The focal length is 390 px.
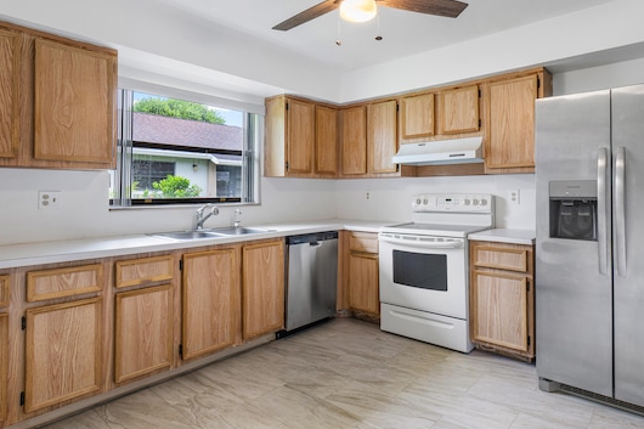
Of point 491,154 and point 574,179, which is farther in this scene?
point 491,154

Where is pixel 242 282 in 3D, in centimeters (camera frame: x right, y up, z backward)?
(-60, -51, -302)

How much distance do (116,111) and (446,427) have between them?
2.80m

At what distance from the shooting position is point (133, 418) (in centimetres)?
225

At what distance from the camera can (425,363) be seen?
287 cm

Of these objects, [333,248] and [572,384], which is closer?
[572,384]

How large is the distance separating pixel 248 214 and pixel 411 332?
5.96 feet

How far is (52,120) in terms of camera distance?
7.61ft

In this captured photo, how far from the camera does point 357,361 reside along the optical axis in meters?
2.93

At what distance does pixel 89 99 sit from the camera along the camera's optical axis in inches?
96.3

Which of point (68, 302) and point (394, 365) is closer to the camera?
point (68, 302)

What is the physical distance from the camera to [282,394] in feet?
8.13

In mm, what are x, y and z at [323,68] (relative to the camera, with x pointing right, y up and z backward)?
(22, 1475, -3915)

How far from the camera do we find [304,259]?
344 cm

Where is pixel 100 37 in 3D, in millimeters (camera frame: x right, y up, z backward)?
(-1350, 1085, -2405)

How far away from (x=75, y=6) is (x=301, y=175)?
2.17 m

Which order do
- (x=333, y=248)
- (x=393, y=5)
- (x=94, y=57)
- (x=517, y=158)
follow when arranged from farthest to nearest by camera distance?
(x=333, y=248), (x=517, y=158), (x=94, y=57), (x=393, y=5)

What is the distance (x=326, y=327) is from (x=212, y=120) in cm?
216

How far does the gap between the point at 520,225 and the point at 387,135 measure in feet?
4.82

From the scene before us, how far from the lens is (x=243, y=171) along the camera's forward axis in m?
3.89

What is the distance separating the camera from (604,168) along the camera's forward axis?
2.16 m

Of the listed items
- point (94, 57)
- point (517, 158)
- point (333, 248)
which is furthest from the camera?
point (333, 248)

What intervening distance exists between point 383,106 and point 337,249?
1.49m
